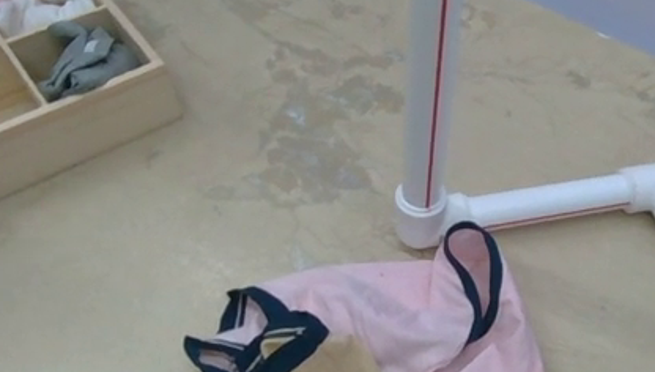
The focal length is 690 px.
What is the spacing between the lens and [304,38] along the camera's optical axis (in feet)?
1.995

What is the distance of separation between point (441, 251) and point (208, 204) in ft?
0.554

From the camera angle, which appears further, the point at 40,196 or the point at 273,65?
the point at 273,65

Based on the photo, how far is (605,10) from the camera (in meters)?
0.599

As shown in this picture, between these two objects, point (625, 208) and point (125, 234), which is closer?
point (625, 208)

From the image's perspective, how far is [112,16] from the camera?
0.553 metres

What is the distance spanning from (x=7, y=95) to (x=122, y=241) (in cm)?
15.7

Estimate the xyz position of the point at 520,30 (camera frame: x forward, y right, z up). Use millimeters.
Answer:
(608, 173, 140)

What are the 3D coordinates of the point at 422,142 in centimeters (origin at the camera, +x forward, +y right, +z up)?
(37.8, 5.3, 2.4)

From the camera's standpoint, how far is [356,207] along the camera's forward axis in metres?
0.494

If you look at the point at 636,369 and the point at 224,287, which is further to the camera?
the point at 224,287

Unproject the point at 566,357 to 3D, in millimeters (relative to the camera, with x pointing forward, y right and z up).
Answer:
(409, 150, -108)

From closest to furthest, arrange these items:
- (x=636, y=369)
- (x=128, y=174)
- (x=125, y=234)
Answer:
(x=636, y=369) < (x=125, y=234) < (x=128, y=174)

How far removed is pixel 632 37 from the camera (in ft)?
1.953

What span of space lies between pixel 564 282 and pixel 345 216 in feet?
0.523

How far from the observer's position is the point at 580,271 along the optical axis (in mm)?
446

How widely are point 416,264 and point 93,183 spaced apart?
0.234m

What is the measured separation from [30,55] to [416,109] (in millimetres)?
319

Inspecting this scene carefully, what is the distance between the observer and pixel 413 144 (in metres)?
0.385

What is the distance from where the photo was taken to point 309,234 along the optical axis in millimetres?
483

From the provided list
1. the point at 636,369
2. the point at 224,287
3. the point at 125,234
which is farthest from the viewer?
the point at 125,234

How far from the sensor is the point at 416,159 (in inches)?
15.48

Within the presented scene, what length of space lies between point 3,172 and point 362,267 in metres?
0.245
